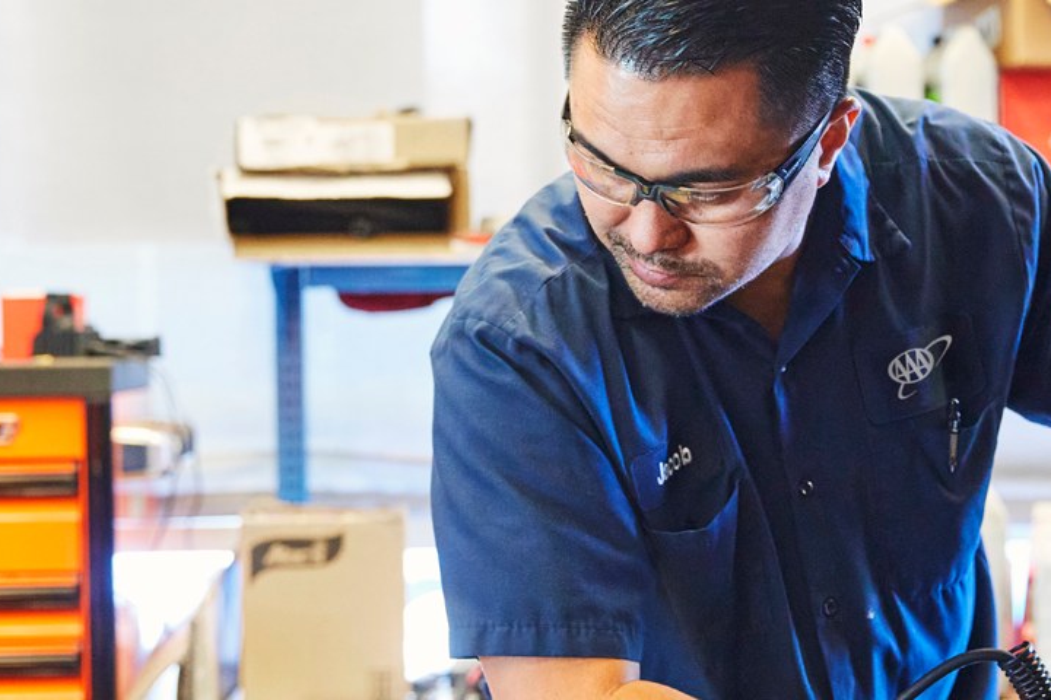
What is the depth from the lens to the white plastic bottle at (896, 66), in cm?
262.9
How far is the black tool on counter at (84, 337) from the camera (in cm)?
213.1
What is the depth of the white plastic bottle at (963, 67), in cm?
256.2
